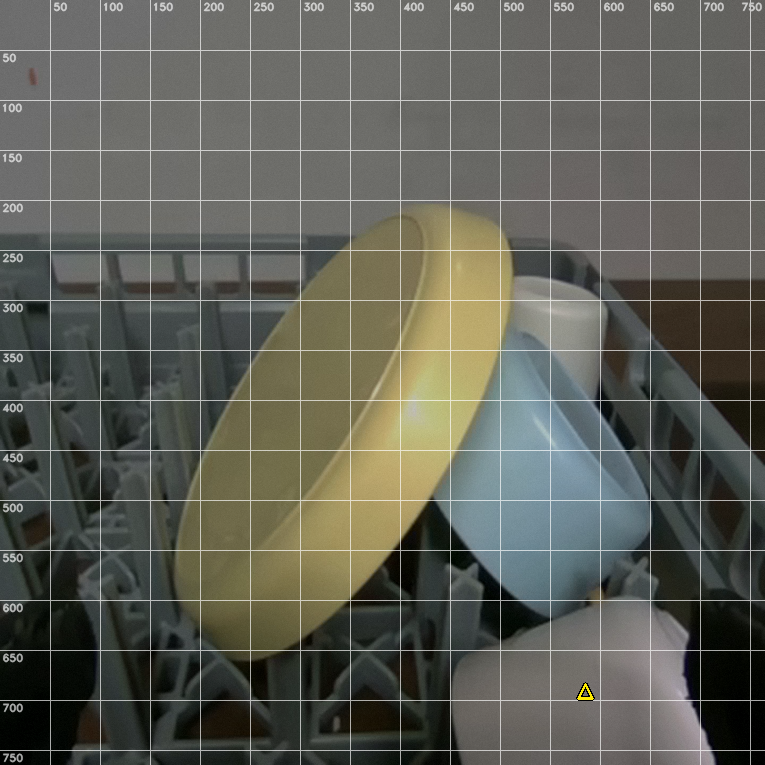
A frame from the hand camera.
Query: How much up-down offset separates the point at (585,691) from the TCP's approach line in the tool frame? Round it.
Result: down: 6 centimeters
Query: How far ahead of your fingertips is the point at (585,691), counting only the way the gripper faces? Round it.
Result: about 4 centimeters
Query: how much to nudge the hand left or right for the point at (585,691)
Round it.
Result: right: 5 centimeters
